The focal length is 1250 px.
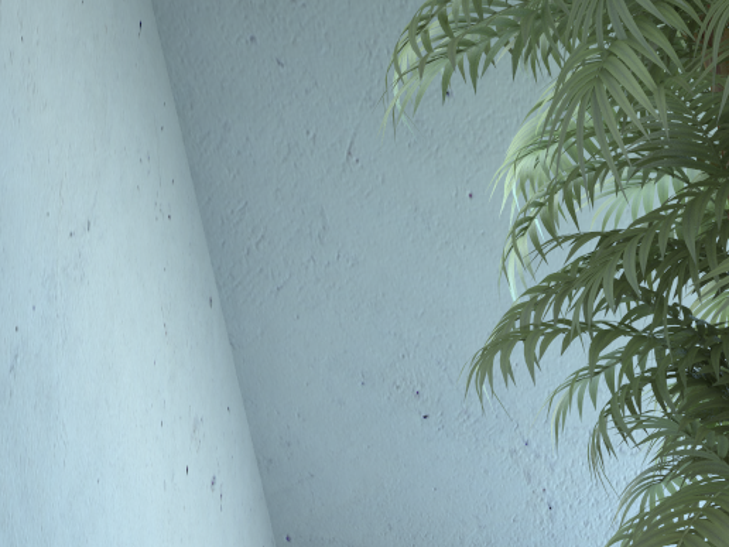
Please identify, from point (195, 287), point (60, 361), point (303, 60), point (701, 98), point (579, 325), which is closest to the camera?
point (701, 98)

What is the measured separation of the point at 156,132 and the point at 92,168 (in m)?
0.32

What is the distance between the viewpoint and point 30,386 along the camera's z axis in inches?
69.7

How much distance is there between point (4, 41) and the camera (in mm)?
1735

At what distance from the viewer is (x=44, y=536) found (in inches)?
70.8

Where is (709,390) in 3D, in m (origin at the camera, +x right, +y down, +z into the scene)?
(0.41, 0.14, 1.46)

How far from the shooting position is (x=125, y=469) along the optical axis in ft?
6.93

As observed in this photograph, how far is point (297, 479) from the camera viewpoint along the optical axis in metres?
2.97

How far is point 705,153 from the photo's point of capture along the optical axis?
4.70ft

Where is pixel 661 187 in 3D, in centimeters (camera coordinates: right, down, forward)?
(43, -13, 180)

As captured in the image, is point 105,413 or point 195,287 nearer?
point 105,413

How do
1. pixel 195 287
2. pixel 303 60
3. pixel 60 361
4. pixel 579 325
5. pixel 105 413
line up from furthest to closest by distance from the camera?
pixel 195 287, pixel 303 60, pixel 105 413, pixel 60 361, pixel 579 325

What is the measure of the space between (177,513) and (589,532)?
3.54ft

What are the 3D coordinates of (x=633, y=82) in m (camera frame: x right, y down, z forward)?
(0.26, -0.18, 1.17)

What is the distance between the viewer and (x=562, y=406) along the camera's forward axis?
1.68 meters

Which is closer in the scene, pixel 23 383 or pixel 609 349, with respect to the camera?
pixel 23 383

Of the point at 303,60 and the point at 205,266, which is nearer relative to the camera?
the point at 303,60

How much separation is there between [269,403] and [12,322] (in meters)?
1.17

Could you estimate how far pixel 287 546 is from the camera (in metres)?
3.10

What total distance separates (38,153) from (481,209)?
3.15ft

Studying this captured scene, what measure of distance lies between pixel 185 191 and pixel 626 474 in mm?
1188

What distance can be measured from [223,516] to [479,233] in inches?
31.7

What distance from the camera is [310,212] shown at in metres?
2.54
